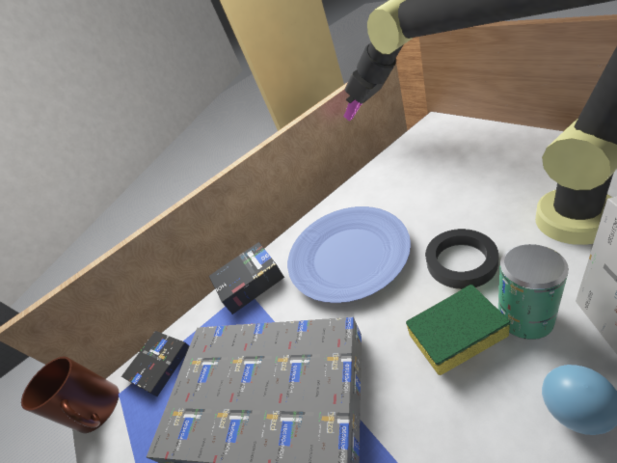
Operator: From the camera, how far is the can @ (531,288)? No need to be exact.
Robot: 37 centimetres.
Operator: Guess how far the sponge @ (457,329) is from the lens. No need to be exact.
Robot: 45 centimetres.
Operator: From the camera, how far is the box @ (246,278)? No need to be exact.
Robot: 65 centimetres.
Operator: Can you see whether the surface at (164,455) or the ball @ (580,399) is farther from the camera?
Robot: The surface at (164,455).
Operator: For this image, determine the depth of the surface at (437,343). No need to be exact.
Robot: 45 centimetres.
